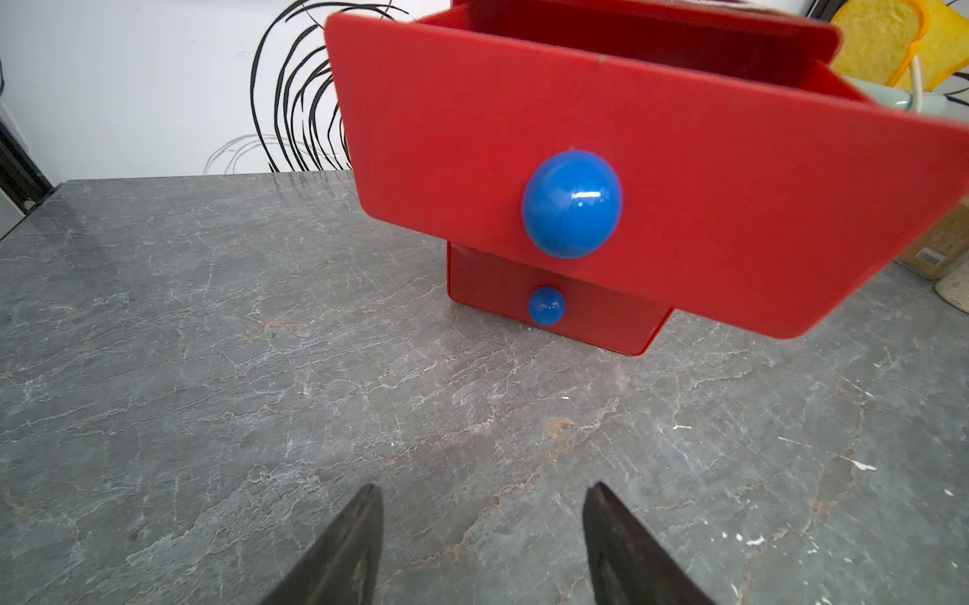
| width of the round blue knob at pixel (573, 194) in scene (cm) | 3 |
| the round blue knob at pixel (573, 194) distance to camera (cm) | 10 |
